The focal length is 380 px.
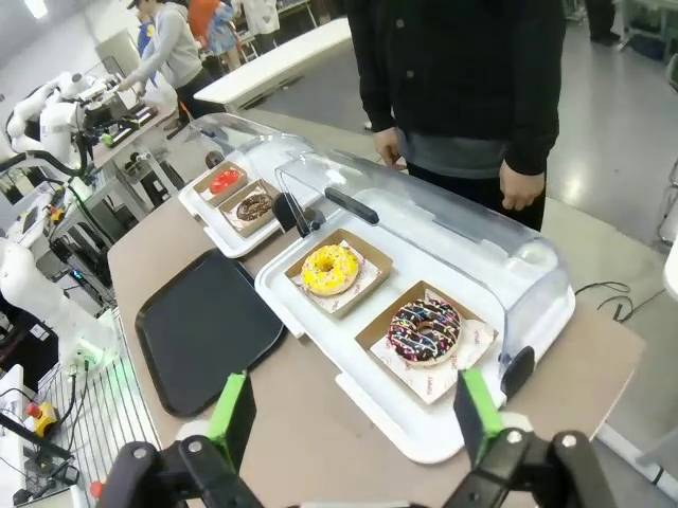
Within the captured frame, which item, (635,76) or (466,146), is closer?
(466,146)

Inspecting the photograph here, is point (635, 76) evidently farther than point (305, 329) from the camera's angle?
Yes

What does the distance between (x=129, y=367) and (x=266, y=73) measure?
126.2 centimetres

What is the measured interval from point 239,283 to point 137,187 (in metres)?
2.017

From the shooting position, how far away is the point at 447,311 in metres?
0.470

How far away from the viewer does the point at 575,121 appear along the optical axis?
1946mm

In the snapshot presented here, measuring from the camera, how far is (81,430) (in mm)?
757

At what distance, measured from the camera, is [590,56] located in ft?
8.045

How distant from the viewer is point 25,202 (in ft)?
7.192

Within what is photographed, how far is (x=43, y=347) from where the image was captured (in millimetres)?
1577

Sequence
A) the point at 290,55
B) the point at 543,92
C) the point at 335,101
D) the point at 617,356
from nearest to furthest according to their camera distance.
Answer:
the point at 617,356, the point at 543,92, the point at 290,55, the point at 335,101

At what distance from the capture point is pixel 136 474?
0.078m

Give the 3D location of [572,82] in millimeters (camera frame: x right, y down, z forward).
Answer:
(1731, -1338, 2252)

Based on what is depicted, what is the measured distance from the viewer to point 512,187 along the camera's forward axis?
0.683 m

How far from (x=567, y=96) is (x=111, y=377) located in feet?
9.558

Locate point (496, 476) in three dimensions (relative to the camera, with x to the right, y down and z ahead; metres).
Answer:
(0.039, 0.053, 0.079)

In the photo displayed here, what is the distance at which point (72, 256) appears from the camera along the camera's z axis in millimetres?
1911

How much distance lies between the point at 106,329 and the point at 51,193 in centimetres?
179.7

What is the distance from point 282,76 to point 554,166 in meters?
1.426

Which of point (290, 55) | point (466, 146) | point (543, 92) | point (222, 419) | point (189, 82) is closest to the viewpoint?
point (222, 419)

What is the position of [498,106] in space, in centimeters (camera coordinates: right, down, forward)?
(29.5, -29.0, 63.1)

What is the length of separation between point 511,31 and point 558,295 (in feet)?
1.455

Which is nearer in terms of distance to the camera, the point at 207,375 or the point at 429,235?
the point at 429,235
